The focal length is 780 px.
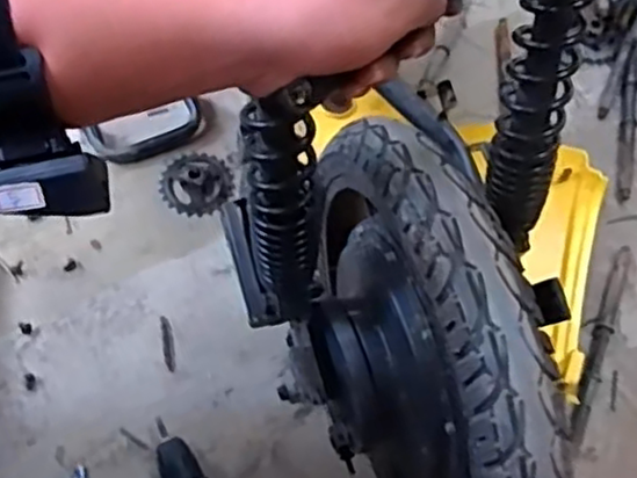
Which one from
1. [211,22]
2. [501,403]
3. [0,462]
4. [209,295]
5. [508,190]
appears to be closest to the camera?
[211,22]

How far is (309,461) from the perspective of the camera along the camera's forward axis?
80.3cm

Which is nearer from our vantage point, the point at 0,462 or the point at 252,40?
the point at 252,40

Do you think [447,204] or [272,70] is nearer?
[272,70]

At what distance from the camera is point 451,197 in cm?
50.1

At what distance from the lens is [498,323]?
46.7cm

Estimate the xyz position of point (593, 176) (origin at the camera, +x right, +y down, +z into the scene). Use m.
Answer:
(0.320, -0.072, 0.920)

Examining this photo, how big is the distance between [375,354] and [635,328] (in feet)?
1.466

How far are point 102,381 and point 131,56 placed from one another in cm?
54.6

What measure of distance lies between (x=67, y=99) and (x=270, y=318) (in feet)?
1.005

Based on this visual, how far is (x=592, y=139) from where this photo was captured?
104.1 centimetres

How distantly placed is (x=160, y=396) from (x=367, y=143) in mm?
402

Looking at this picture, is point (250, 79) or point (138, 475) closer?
point (250, 79)

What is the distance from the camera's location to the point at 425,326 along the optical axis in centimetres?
55.3

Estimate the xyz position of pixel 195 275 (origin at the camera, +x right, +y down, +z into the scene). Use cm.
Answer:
(-14.1, 4.2, 88.7)

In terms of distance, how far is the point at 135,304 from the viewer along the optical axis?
86.2cm

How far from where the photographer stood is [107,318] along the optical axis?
33.52 inches

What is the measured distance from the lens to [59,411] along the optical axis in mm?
807

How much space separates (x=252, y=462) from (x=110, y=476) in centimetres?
14.4

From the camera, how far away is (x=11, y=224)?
0.908 meters

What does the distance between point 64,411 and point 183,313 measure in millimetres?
162

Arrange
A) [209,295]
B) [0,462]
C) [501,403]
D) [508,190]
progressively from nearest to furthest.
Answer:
[501,403] → [508,190] → [0,462] → [209,295]

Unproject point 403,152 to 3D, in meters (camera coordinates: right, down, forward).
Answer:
(0.058, -0.059, 0.539)
